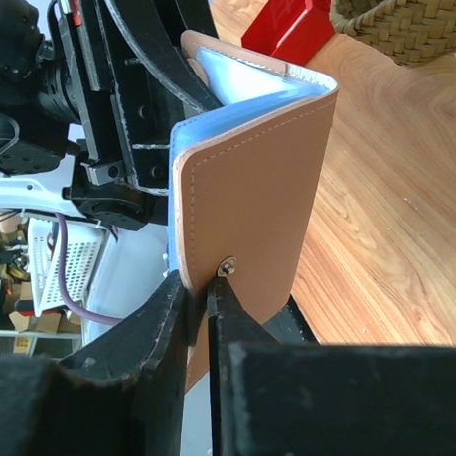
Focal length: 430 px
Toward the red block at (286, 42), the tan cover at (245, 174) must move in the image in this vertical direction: up.
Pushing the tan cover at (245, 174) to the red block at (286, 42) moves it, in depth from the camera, farther
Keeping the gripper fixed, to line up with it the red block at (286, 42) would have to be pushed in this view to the left.
